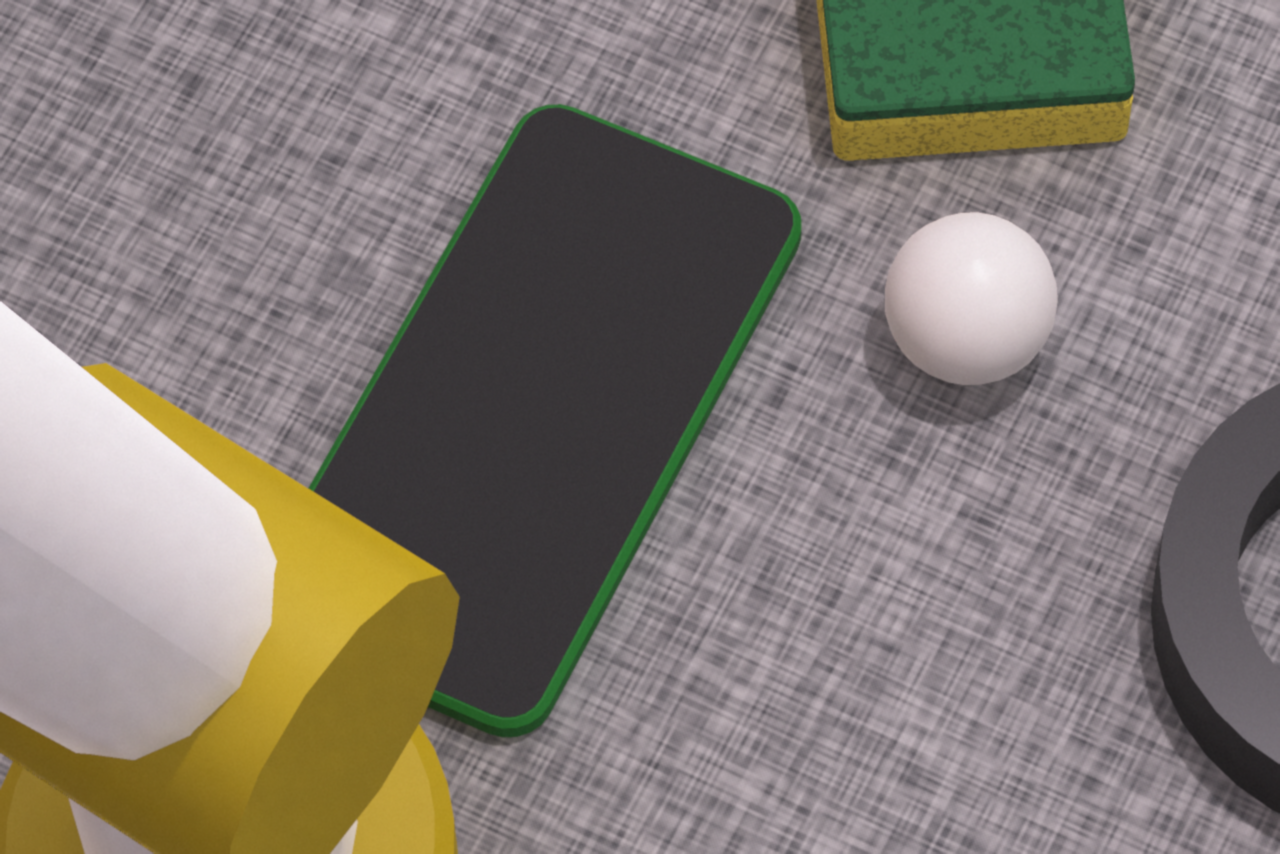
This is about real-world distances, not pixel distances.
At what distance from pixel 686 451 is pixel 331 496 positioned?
0.082 meters

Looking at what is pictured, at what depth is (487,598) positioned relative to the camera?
3.577 ft

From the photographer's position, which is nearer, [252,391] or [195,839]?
[195,839]

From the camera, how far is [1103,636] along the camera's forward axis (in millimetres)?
1093

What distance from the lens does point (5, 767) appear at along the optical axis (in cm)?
108.1

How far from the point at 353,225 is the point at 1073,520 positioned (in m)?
0.186

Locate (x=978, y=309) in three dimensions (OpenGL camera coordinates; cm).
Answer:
(7.7, 2.7, -109.2)

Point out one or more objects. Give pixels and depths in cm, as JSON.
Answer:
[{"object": "phone", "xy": [556, 390], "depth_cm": 111.5}]

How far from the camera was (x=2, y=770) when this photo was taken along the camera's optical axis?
1081 mm

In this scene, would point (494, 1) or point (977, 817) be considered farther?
point (494, 1)

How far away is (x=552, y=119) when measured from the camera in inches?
45.24

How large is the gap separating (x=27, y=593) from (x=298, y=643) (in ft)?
0.387

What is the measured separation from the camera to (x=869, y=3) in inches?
45.01

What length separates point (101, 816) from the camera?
937 mm

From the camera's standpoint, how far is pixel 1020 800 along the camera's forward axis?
3.526ft

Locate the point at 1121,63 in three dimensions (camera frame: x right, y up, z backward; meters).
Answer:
(0.113, 0.086, -1.135)

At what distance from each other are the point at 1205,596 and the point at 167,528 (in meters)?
0.312

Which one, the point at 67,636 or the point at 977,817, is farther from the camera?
the point at 977,817
